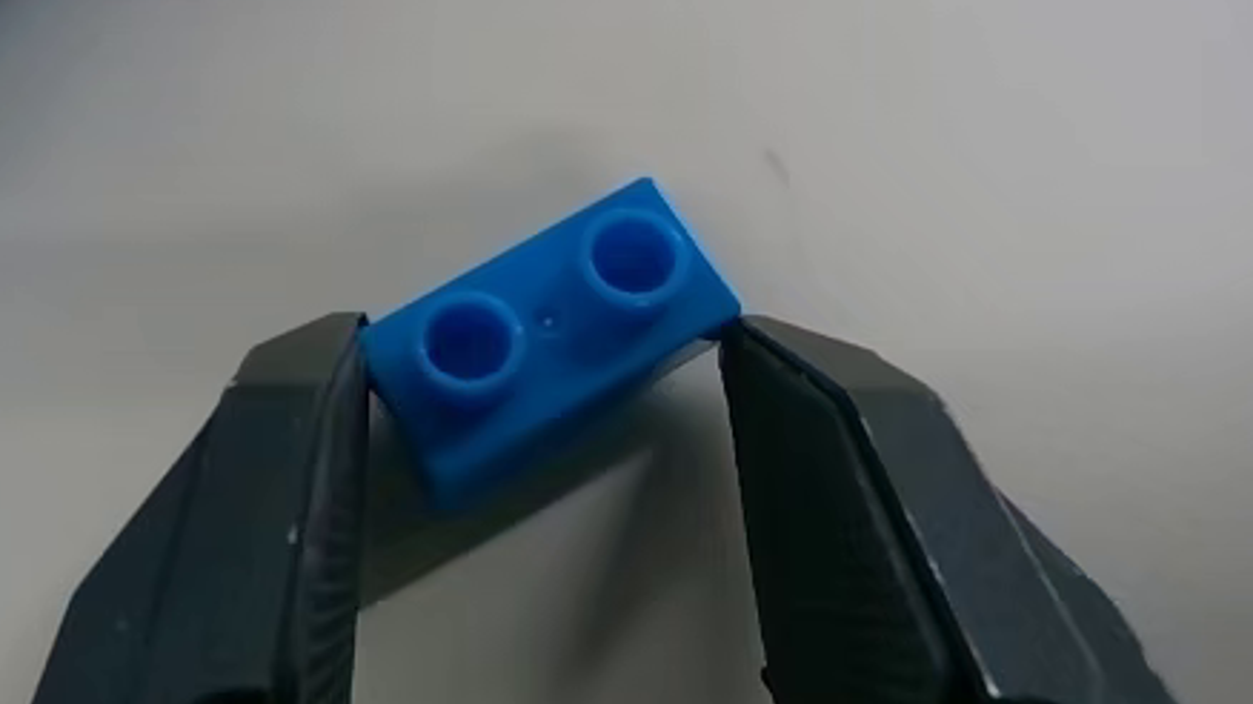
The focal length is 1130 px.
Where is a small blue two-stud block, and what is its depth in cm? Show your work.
Position in the image: (550, 333)
Endpoints: (401, 426), (699, 245)
Size in pixels = √((699 - 401)² + (426 - 245)²) = 349 px
True size ≈ 3.0 cm
Depth = focal length · true size / size in pixels = 1130 · 3.0 / 349 = 9.7 cm
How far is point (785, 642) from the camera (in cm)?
9.0
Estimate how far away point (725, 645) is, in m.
0.094
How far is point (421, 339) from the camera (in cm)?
9.6
